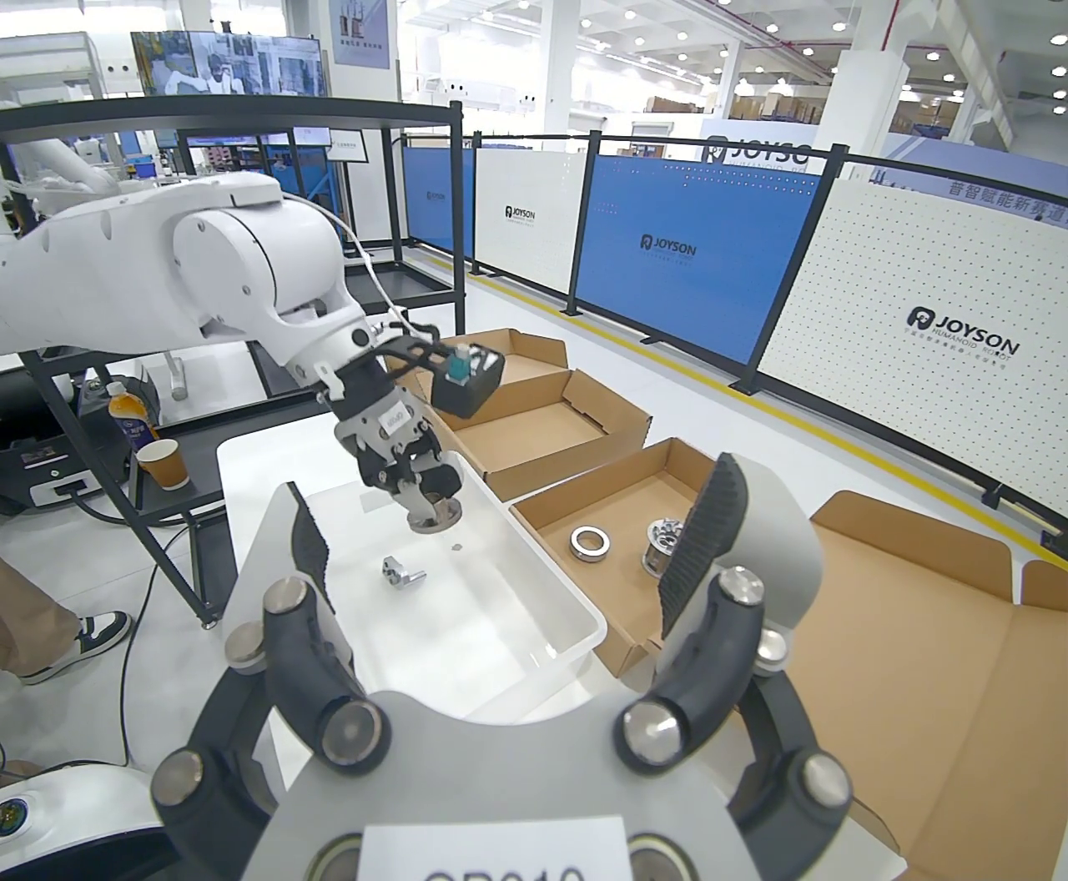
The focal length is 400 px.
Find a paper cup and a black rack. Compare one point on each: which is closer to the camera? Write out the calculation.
Paper cup: pixel (161, 457), depth ≈ 76.5 cm
Black rack: pixel (413, 289), depth ≈ 92.9 cm
Comparison: 76.5 < 92.9
Closer: paper cup
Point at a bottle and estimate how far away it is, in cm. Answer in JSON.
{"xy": [128, 411], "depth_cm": 78.3}
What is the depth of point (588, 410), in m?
0.760
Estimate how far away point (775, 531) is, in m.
0.080
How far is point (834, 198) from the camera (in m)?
1.435
